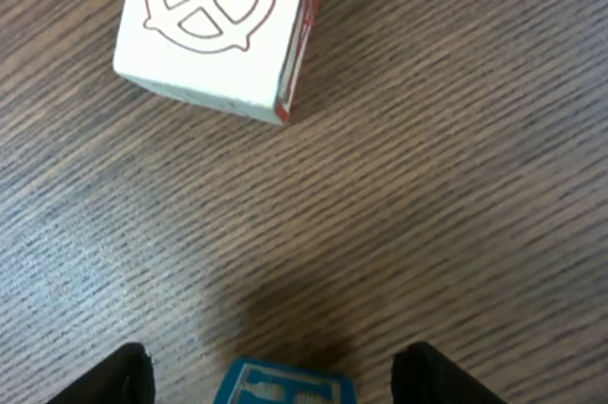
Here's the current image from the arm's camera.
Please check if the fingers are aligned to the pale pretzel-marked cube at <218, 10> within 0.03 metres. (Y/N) N
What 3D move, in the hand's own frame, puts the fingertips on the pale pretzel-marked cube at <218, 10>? 0.010 metres to the left, 0.066 metres up, 0.017 metres forward
